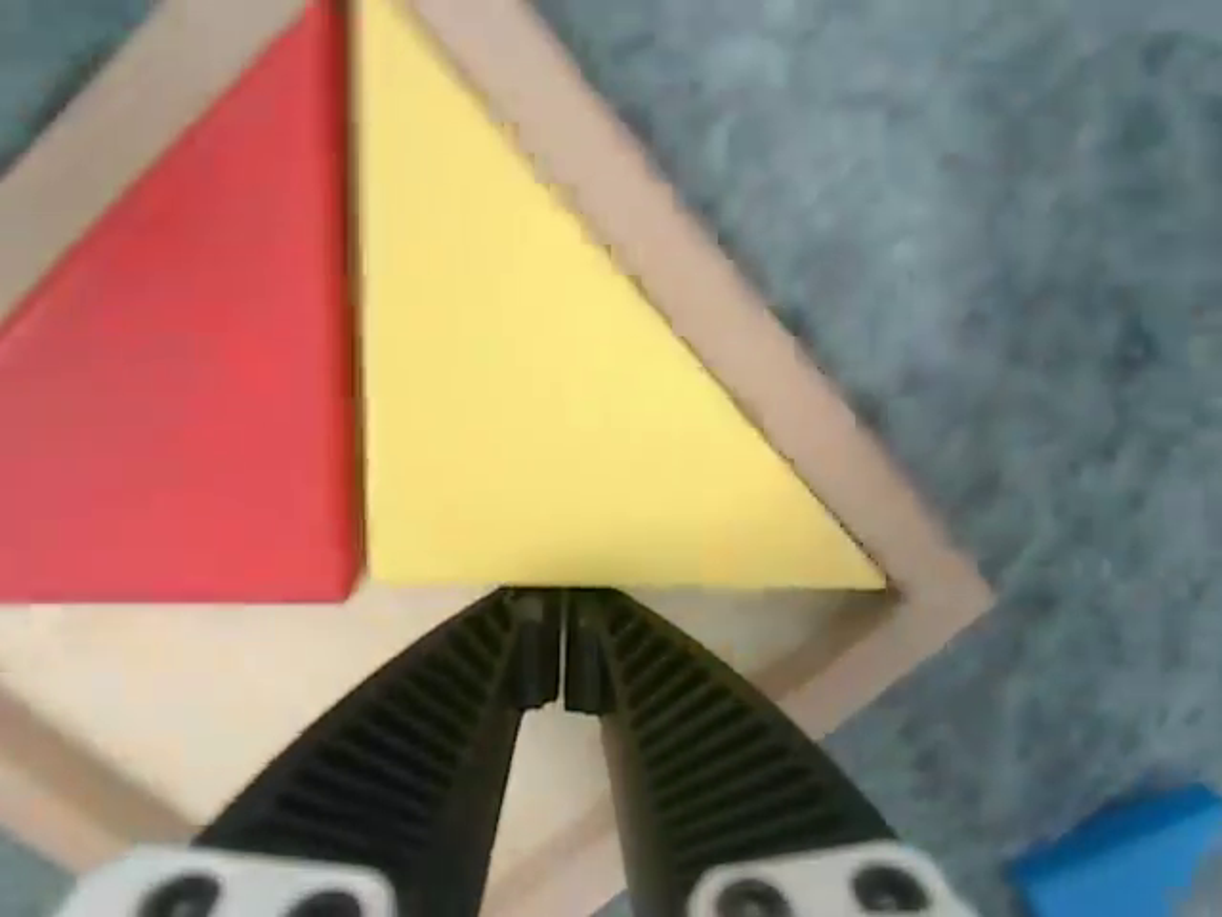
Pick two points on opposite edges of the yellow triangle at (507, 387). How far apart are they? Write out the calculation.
Real size ~ 4.1 cm
Opposite edges: (369, 503), (631, 284)
Apparent size = sqrt((631 - 369)**2 + (503 - 284)**2) = 341 px
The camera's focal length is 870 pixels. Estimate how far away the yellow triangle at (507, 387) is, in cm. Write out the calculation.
Distance = focal length * real size / apparent size = 870 * 4.1 / 341 = 10.5 cm
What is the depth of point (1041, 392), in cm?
12.2
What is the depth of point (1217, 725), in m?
0.14
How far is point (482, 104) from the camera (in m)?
0.09
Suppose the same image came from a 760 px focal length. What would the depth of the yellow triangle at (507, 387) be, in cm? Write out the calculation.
Distance = focal length * real size / apparent size = 760 * 4.1 / 341 = 9.1 cm
